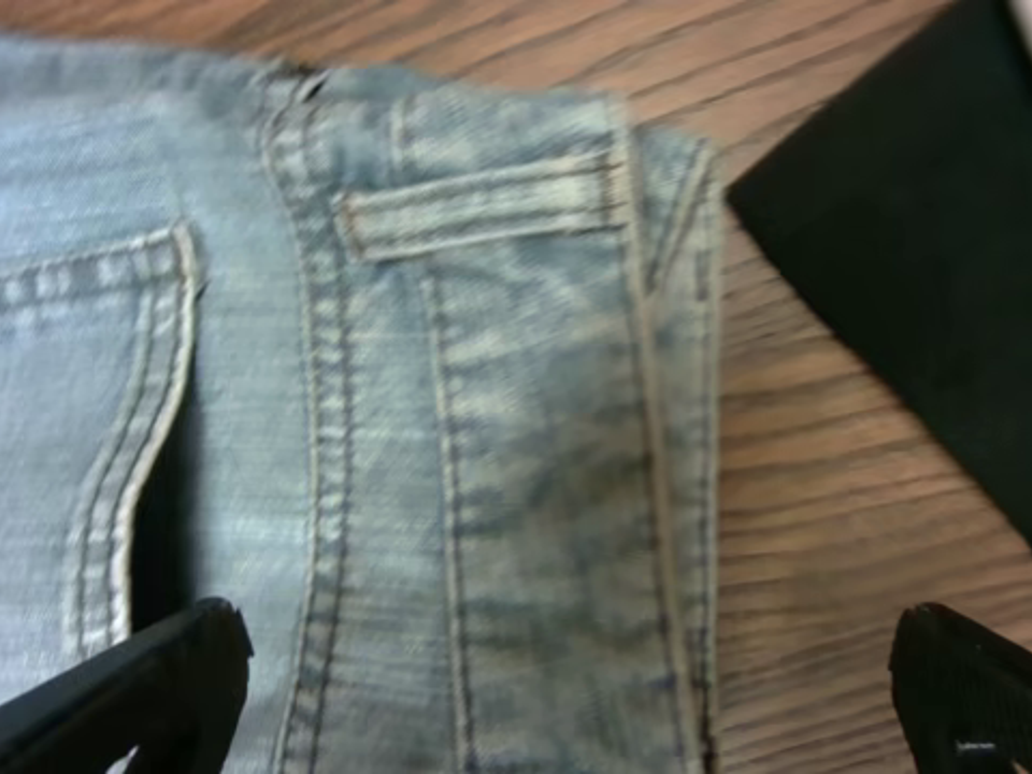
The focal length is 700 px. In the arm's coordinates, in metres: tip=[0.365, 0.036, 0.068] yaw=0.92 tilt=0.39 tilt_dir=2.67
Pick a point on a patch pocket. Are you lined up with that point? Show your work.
Patch pocket: at (41, 351)
Where the gripper would land: (589, 524)
Error right in the picture: about -0.140 m
Error up in the picture: about 0.039 m
Picture right, in the arm's axes = (cos(yaw), sin(yaw)) = (cos(0.92), sin(0.92)) = (0.606, 0.796)
Picture up, in the arm's axes = (-sin(yaw), cos(yaw)) = (-0.796, 0.606)
Move = error right * picture right + error up * picture up = -0.140 * (0.606, 0.796) + 0.039 * (-0.796, 0.606) = (-0.116, -0.088) m
New position = tip + move = (0.365, 0.036) + (-0.116, -0.088) = (0.249, -0.052) m
Length of the move = sqrt((-0.116)^2 + (-0.088)^2) = 0.146 m
Lined up (within 0.02 m)? 0.146 >= 0.02, so no
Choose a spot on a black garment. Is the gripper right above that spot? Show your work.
Black garment: at (934, 216)
Where the gripper would land: (589, 524)
Error right in the picture: about 0.076 m
Error up in the picture: about 0.070 m
Picture right, in the arm's axes = (cos(yaw), sin(yaw)) = (cos(0.92), sin(0.92)) = (0.606, 0.796)
Picture up, in the arm's axes = (-sin(yaw), cos(yaw)) = (-0.796, 0.606)
Move = error right * picture right + error up * picture up = 0.076 * (0.606, 0.796) + 0.070 * (-0.796, 0.606) = (-0.010, 0.103) m
New position = tip + move = (0.365, 0.036) + (-0.010, 0.103) = (0.355, 0.139) m
Length of the move = sqrt((-0.010)^2 + 0.103^2) = 0.103 m
Lined up (within 0.02 m)? 0.103 >= 0.02, so no
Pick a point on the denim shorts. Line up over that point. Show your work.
Denim shorts: at (312, 293)
Where the gripper would land: (589, 524)
Error right in the picture: about -0.067 m
Error up in the picture: about 0.053 m
Picture right, in the arm's axes = (cos(yaw), sin(yaw)) = (cos(0.92), sin(0.92)) = (0.606, 0.796)
Picture up, in the arm's axes = (-sin(yaw), cos(yaw)) = (-0.796, 0.606)
Move = error right * picture right + error up * picture up = -0.067 * (0.606, 0.796) + 0.053 * (-0.796, 0.606) = (-0.083, -0.021) m
New position = tip + move = (0.365, 0.036) + (-0.083, -0.021) = (0.282, 0.015) m
Length of the move = sqrt((-0.083)^2 + (-0.021)^2) = 0.086 m
Lined up already (within 0.02 m)? 0.086 >= 0.02, so no
